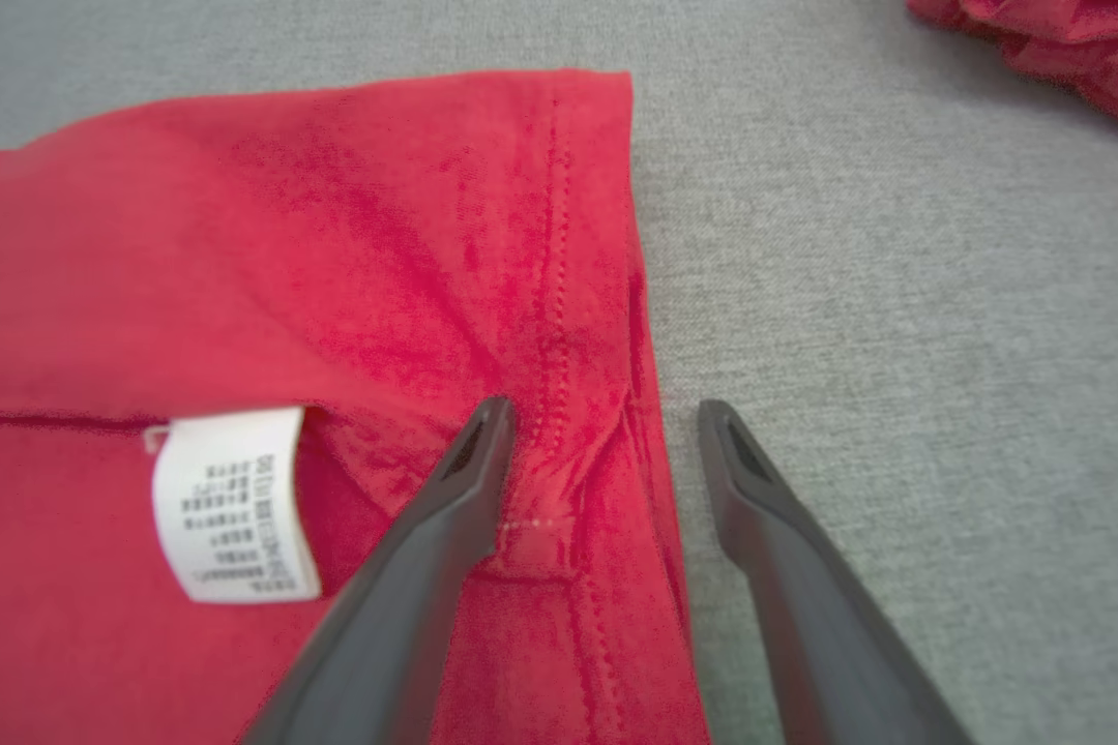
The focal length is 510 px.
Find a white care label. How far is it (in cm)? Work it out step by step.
Location: (231, 506)
Opposite edges: (224, 414), (242, 604)
Apparent span = sqrt((242 - 224)^2 + (604 - 414)^2) = 191 px
Actual span: about 3.1 cm
Distance = focal length * actual span / apparent span = 510 * 3.1 / 191 = 8.3 cm
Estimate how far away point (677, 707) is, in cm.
7.7
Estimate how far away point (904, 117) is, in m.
0.138
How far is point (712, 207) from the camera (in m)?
0.123
